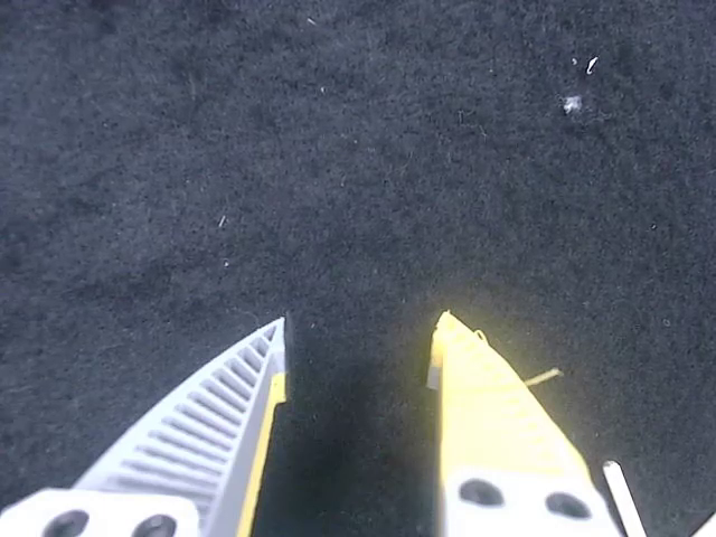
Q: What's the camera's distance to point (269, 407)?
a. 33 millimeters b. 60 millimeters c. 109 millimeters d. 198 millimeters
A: c.
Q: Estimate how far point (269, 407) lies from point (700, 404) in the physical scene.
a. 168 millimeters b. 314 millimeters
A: a.
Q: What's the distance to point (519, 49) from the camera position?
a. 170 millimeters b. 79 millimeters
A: a.
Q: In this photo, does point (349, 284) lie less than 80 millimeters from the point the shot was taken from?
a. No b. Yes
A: a.
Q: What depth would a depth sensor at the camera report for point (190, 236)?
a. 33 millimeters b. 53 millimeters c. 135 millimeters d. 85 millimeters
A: c.
